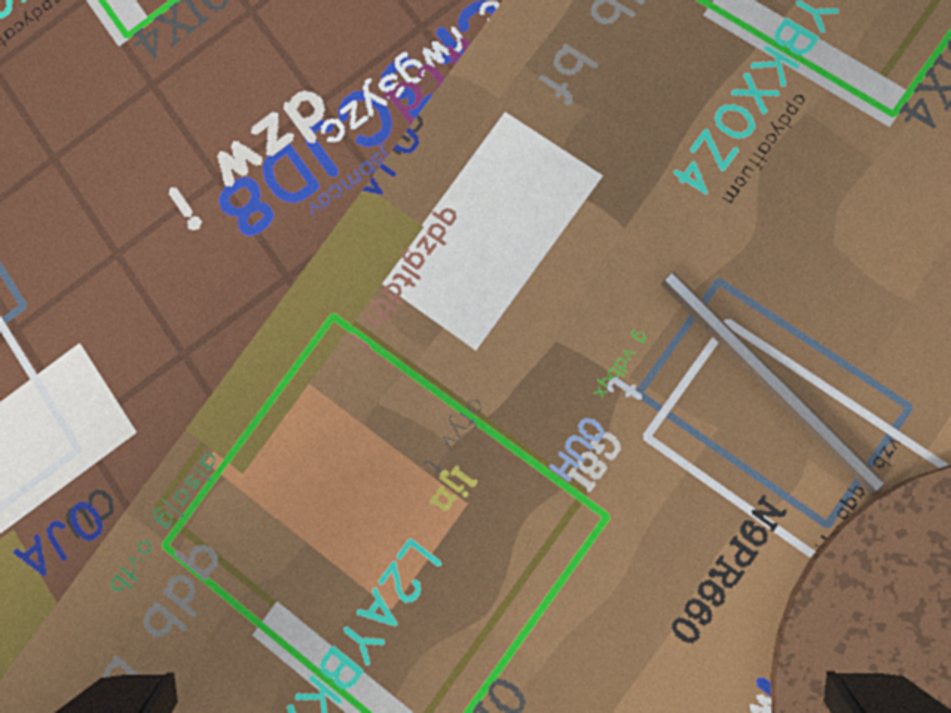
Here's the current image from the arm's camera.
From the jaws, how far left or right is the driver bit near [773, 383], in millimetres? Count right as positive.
+57
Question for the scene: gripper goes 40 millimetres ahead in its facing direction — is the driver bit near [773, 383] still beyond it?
Yes.
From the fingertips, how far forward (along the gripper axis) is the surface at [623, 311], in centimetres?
8.4
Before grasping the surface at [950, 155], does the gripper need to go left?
No.
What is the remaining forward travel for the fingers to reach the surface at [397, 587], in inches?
2.6
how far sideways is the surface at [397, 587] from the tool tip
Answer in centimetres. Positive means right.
-2.1
